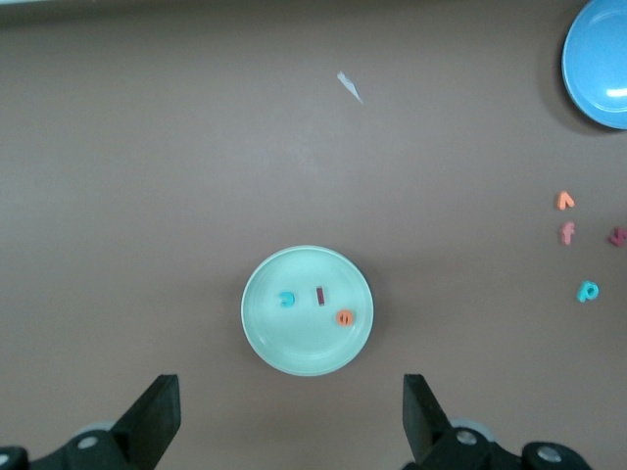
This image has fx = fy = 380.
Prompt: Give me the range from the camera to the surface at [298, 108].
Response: ~22.1 inches

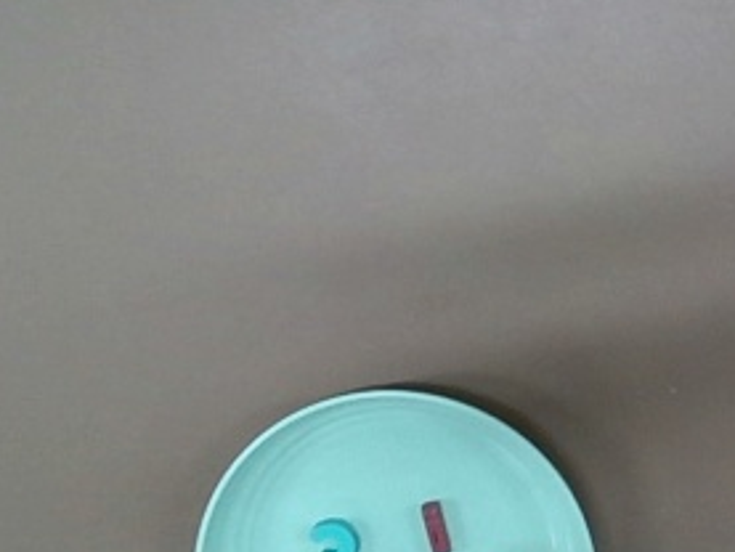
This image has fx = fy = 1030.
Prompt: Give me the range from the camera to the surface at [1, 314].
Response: ~21.7 inches

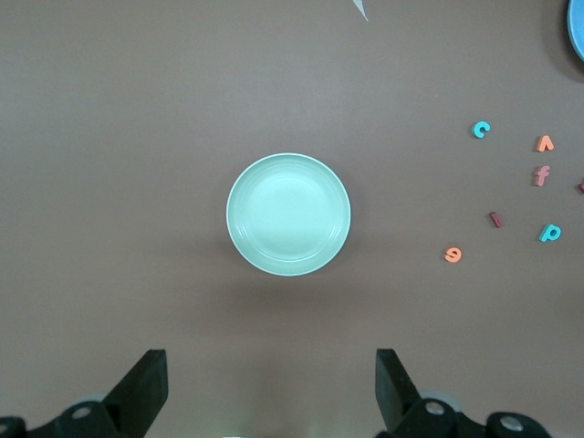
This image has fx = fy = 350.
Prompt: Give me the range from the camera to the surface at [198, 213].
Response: ~23.0 inches

